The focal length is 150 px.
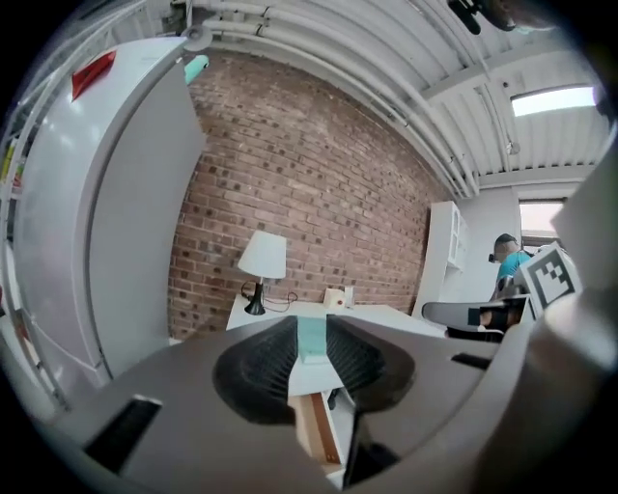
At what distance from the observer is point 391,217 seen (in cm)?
114.5

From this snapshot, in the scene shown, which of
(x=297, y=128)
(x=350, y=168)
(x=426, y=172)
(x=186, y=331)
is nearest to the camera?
(x=186, y=331)

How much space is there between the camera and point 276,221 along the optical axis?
785 mm

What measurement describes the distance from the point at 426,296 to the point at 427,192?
1.206m

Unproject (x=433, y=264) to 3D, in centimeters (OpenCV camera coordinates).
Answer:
(127.9, 19.2, 123.8)

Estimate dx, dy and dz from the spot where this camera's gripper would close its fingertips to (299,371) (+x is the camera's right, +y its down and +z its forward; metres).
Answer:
(-0.034, 0.278, 0.202)

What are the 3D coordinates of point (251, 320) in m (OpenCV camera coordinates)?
(-0.225, 0.290, 0.508)

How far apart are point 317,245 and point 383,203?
0.699 meters

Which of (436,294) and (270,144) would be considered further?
(436,294)

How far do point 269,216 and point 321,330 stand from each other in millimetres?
608

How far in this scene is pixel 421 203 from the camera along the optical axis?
1354mm

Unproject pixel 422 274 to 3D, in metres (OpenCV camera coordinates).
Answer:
(1.321, 0.330, 1.440)

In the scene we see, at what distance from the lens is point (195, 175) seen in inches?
23.59

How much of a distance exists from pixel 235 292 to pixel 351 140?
1.310m

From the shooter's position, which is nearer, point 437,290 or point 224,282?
point 224,282

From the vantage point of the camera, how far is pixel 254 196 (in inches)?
28.70

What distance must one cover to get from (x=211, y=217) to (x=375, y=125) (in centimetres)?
150.7

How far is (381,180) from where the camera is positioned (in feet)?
3.545

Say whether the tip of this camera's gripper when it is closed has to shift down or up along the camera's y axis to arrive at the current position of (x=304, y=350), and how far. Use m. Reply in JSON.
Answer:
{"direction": "down", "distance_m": 0.245}

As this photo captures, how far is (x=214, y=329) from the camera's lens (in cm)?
67.4

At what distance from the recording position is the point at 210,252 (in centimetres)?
66.2

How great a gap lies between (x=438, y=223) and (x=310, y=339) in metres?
1.692

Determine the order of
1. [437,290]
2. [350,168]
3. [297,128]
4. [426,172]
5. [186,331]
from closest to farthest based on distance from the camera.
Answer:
[186,331] → [297,128] → [350,168] → [437,290] → [426,172]

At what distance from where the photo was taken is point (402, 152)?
1.196 meters

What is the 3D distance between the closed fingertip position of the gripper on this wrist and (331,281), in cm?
86.6

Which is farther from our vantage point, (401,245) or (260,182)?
(401,245)

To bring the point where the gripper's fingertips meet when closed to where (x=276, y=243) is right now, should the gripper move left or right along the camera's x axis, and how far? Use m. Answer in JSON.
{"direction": "left", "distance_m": 0.136}
